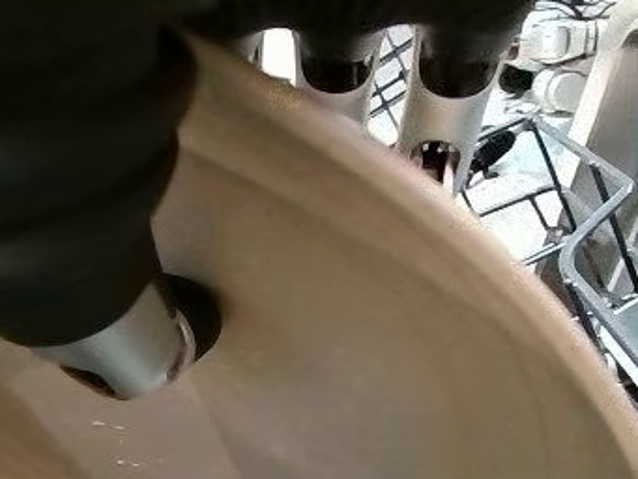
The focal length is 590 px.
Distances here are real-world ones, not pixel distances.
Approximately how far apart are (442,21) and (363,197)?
3.5 centimetres

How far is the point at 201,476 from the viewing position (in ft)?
0.607

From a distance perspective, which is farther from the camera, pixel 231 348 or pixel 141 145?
pixel 231 348

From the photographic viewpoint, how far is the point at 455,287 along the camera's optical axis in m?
0.084

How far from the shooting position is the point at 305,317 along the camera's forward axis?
0.131 metres

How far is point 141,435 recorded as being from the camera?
18.0 cm

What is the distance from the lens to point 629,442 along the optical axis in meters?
0.095

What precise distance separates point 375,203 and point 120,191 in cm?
3.1

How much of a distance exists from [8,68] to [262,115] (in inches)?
1.16

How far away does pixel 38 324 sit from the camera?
2.93 inches

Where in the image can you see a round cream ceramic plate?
[290,433]

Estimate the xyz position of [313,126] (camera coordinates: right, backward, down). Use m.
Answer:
(-0.001, -0.074, -0.013)

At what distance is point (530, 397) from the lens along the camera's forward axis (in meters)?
0.108

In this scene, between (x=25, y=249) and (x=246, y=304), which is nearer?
(x=25, y=249)

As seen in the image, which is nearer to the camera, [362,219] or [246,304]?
[362,219]

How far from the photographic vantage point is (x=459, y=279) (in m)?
0.082

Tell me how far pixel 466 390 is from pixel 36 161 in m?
0.094

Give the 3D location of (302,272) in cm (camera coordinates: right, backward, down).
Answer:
(-0.3, -12.2, 0.7)
